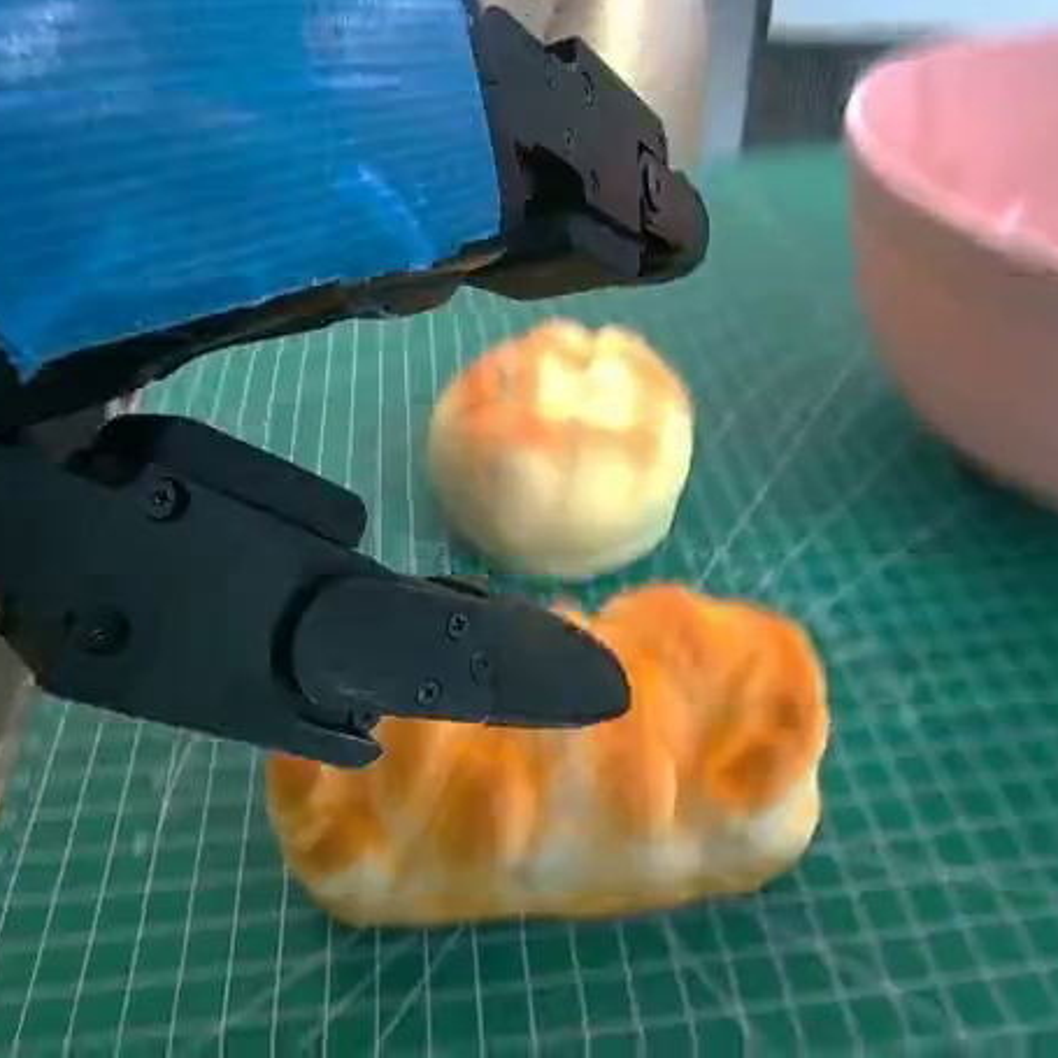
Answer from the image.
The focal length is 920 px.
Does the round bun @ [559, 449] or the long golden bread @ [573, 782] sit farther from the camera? round bun
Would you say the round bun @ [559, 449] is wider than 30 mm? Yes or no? yes
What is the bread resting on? The bread is resting on a green mat with white grid lines.
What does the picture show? A black gripper with a blue covering reaches over two pieces of bread on a green gridded mat, with a pink bowl at the right.
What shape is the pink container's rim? Round and curved
